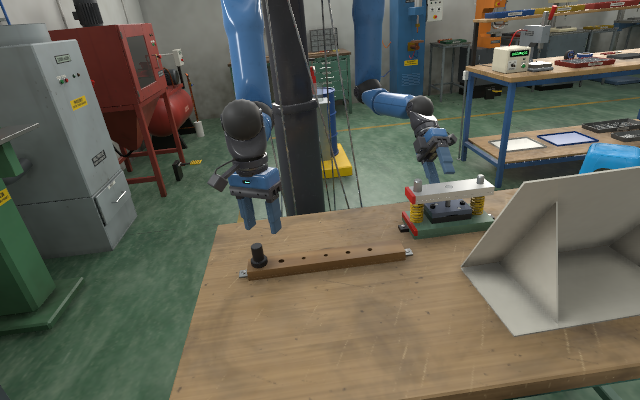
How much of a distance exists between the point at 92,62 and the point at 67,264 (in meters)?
1.52

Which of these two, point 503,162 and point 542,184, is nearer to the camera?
point 542,184

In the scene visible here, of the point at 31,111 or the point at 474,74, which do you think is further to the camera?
the point at 474,74

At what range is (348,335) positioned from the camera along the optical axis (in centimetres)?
65.5

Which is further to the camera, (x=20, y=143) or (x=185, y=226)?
(x=185, y=226)

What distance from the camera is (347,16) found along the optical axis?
5592 mm

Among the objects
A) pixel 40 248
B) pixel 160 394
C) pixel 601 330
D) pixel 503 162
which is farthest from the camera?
pixel 503 162

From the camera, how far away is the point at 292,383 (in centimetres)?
57.9

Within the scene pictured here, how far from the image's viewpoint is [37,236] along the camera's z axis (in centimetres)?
251.9

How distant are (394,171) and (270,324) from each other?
9.629ft

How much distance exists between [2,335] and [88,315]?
405mm

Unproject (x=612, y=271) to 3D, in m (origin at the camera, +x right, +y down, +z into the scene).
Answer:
(0.580, 0.142, 0.742)

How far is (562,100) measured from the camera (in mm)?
5243

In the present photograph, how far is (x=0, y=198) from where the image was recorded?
1.85 meters

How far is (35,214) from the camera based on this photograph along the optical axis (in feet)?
8.04

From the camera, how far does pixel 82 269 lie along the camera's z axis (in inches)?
96.47

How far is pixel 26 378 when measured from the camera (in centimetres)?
169.7

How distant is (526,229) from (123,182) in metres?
2.90

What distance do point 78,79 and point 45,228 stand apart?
1013mm

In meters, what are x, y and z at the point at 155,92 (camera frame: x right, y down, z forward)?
(-1.488, -0.973, 3.383)

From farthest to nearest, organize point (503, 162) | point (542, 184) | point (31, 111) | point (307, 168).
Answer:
point (503, 162), point (31, 111), point (307, 168), point (542, 184)

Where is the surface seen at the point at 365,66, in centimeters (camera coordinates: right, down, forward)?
(15.4, -45.0, 126.1)

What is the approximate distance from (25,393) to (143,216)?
63.73 inches
